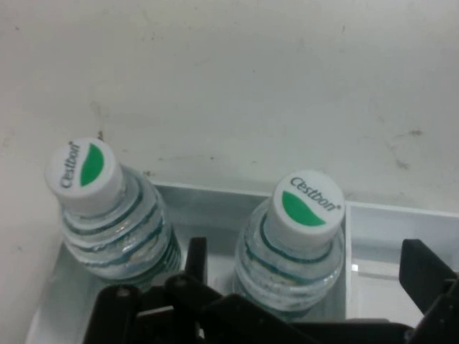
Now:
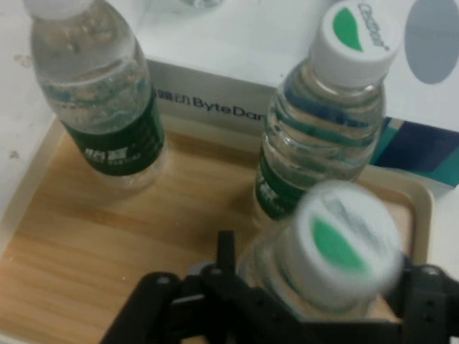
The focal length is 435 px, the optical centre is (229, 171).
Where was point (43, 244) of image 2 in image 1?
out of view
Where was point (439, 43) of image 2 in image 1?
out of view
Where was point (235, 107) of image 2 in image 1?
out of view
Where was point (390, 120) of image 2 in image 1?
out of view
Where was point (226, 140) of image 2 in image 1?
out of view
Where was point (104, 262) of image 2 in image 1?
out of view
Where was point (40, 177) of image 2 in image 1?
out of view
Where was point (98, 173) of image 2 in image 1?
out of view
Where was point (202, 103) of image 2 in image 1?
out of view
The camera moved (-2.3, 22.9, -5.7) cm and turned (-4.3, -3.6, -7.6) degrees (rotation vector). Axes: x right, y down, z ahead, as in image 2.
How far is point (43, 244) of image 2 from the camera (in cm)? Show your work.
Match in image 1: out of view, so can't triangulate
Depth ≈ 32.7 cm
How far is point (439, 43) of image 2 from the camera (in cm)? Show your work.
Match in image 1: out of view, so can't triangulate
Depth ≈ 30.8 cm
